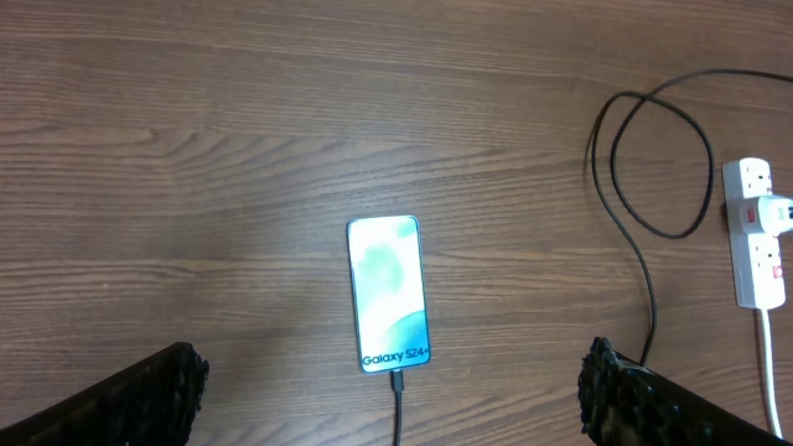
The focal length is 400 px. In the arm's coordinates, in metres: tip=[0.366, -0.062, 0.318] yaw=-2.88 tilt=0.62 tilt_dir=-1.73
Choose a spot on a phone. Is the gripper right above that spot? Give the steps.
Phone: at (384, 239)
Spot straight below the gripper: (305, 289)
Offset right in the picture ~ 0.079 m
Offset up in the picture ~ 0.052 m
Picture right, in the arm's axes = (cos(yaw), sin(yaw)) = (cos(-2.88), sin(-2.88)) = (-0.966, -0.259)
Picture up, in the arm's axes = (-sin(yaw), cos(yaw)) = (0.259, -0.966)
Move = offset right * picture right + offset up * picture up = 0.079 * (-0.966, -0.259) + 0.052 * (0.259, -0.966) = (-0.063, -0.071) m
New position = tip + move = (0.366, -0.062) + (-0.063, -0.071) = (0.303, -0.133) m
Length of the move = sqrt((-0.063)**2 + (-0.071)**2) = 0.095 m
Lined up (within 0.02 m)? 0.095 >= 0.02, so no
